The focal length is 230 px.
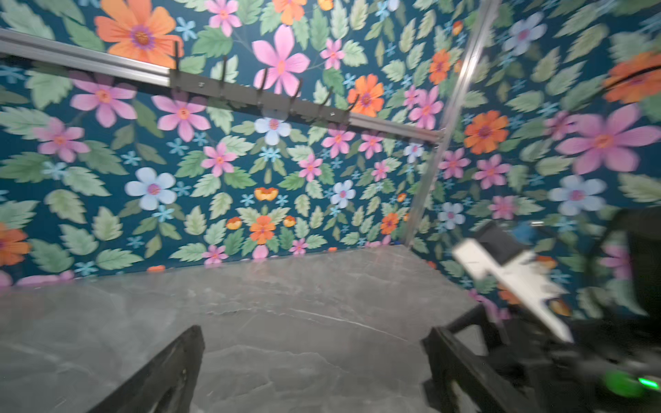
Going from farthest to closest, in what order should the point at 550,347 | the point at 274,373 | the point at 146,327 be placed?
the point at 146,327
the point at 274,373
the point at 550,347

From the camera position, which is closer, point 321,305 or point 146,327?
point 146,327

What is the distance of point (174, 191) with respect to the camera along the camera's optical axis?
0.523 m

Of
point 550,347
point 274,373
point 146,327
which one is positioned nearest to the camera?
point 550,347

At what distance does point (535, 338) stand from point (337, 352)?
1.118ft

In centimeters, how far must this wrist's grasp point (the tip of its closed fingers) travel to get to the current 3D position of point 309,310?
45.9

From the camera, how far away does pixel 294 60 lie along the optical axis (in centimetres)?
52.5

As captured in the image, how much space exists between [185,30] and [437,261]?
951 millimetres

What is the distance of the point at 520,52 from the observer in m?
0.640

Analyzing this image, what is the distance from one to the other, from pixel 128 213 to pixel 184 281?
180 mm

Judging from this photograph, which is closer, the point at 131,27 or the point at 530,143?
the point at 131,27

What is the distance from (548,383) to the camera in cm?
14.2

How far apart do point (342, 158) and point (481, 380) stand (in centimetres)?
66.0

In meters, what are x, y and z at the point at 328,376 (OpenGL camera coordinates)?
(0.019, -0.271, -0.402)

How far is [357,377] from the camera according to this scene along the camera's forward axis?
0.409m

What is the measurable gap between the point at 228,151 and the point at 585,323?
595 mm

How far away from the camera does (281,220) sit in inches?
26.59

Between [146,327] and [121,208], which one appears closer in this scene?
[146,327]

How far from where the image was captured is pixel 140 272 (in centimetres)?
54.5

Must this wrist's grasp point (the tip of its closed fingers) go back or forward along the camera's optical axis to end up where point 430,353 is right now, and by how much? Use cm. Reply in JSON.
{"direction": "back", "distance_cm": 1.9}

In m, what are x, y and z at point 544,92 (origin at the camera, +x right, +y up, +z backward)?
(0.588, 0.283, -0.597)

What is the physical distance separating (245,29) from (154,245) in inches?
19.27

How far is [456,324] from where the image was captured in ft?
0.851

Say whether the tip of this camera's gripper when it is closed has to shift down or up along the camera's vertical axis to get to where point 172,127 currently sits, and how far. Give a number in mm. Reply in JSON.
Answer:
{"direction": "up", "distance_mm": 209}

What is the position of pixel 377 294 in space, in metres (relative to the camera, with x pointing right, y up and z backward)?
(0.161, -0.214, -0.618)

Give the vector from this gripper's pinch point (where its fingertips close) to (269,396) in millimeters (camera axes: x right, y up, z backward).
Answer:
(-72, -219, -261)

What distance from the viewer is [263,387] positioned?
0.365m
